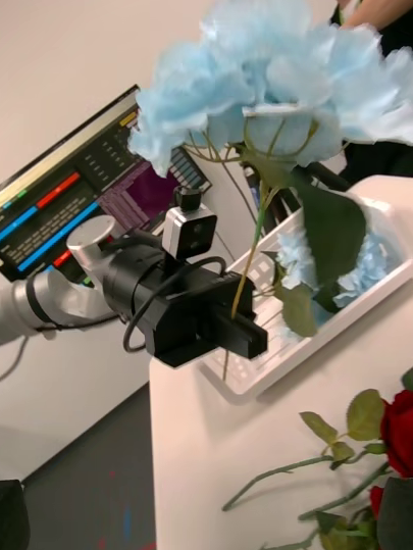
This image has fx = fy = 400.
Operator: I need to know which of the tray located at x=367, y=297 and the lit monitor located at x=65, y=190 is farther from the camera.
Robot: lit monitor
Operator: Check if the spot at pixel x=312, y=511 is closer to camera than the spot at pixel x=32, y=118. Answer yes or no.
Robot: yes
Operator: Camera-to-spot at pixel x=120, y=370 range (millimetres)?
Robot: 2593
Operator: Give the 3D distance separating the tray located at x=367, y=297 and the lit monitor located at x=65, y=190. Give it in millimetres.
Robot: 1600
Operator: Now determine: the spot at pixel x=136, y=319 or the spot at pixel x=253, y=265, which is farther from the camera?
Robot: spot at pixel x=253, y=265
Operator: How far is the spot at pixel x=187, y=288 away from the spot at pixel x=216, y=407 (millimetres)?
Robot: 392
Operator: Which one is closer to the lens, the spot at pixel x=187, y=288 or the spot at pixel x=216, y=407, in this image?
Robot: spot at pixel x=187, y=288
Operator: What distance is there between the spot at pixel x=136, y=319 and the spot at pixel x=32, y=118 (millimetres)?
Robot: 2052
